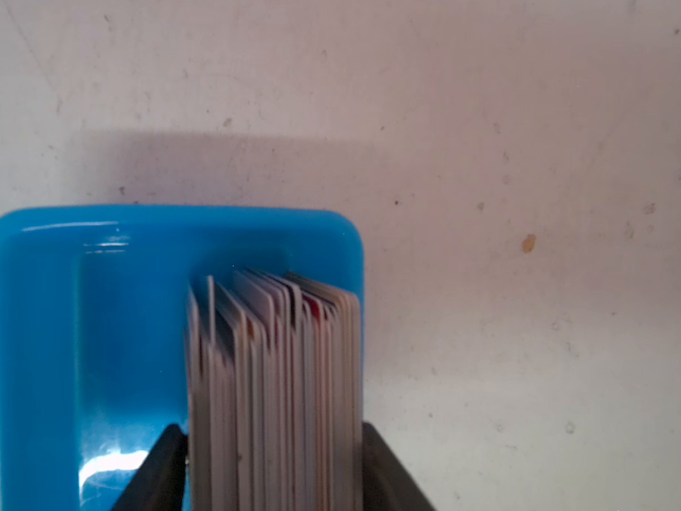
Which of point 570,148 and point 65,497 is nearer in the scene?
point 65,497

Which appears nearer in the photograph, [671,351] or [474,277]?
[474,277]

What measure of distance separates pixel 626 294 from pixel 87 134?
0.230m

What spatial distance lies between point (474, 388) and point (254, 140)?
129 mm

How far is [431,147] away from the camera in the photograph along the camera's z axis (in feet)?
0.516

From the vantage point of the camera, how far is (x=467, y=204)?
0.165 meters

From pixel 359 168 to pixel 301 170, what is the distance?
23mm

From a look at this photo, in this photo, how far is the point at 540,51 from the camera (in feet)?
0.568

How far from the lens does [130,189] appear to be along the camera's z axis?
116 millimetres

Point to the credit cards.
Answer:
[274,350]

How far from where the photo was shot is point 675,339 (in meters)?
0.207

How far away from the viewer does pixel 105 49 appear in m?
0.111

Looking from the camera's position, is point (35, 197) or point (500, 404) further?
point (500, 404)

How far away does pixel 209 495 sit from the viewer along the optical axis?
0.071m

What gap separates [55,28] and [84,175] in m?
0.047

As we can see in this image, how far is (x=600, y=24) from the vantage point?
0.601ft

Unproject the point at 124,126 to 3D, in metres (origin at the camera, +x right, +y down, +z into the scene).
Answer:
(-0.074, -0.042, 0.114)

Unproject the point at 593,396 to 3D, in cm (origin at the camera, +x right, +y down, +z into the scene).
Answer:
(10.6, 5.6, 19.3)

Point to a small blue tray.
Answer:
(98, 331)
